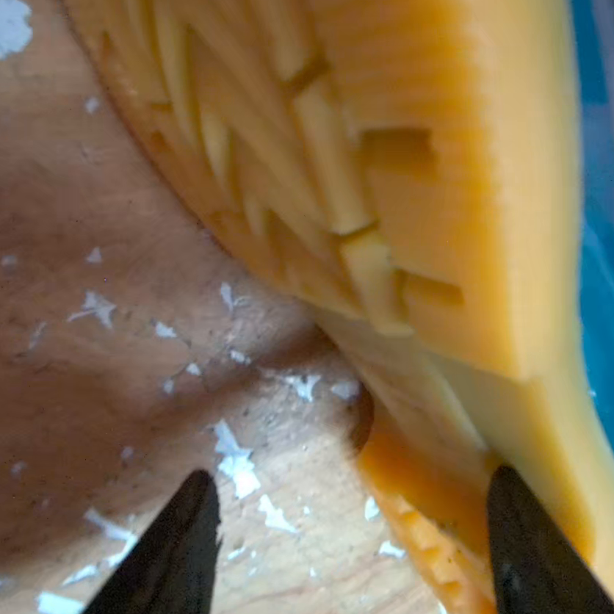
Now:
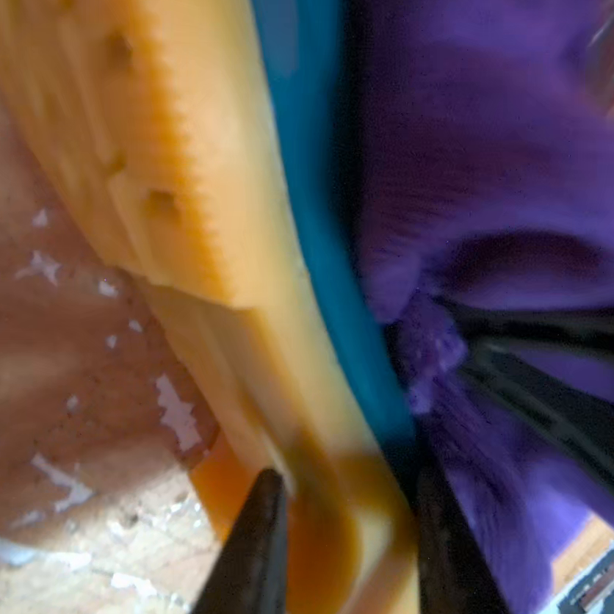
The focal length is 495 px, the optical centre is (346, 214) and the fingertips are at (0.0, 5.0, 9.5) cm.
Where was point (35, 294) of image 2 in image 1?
[88, 337]
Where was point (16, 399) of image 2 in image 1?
[70, 452]
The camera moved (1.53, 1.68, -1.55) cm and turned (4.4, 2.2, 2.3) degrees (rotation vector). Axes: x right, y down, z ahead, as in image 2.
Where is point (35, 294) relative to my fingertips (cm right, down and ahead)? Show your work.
Same point in image 1: (88, 337)
Lens distortion: small
Corrected for the turn = (88, 337) rotated by (-4.4, -2.2, -2.3) degrees = (63, 393)
Disparity in y = 393 - 294 = 99 px
Pixels from centre = 393 - 214 = 179 px
Depth = (focal length * move down - pixels from centre * move ahead) / disparity = (495 * 1.68 - 179 * (-1.55)) / 99 = (831.6 - (-277.45)) / 99 = 1109.05 / 99 = 11.2 cm
Right of the camera = (x - centre x) * depth / focal length = (35 - 346) * 11.2 / 495 = -7.0 cm
Down from the camera = (y - centre y) * depth / focal length = (294 - 214) * 11.2 / 495 = 1.8 cm
Offset = (right, down, depth) - fingertips = (-7.0, 1.8, 11.2) - (0.0, 5.0, 9.5) = (-7.0, -3.2, 1.7) cm
Between the fingers? no
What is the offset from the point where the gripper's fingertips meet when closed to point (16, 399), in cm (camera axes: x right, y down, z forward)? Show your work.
Same point in image 1: (70, 452)
Lens distortion: small
Corrected for the turn = (70, 452) rotated by (-4.4, -2.2, -2.3) degrees = (43, 519)
Disparity in y = 519 - 399 = 120 px
Pixels from centre = 519 - 214 = 305 px
Depth = (focal length * move down - pixels from centre * move ahead) / disparity = (495 * 1.68 - 305 * (-1.55)) / 120 = (831.6 - (-472.75)) / 120 = 1304.35 / 120 = 10.9 cm
Right of the camera ≈ -7.3 cm
Down from the camera ≈ 3.8 cm
Offset = (right, down, depth) - fingertips = (-7.3, 3.8, 10.9) - (0.0, 5.0, 9.5) = (-7.3, -1.2, 1.4) cm
Between the fingers? no
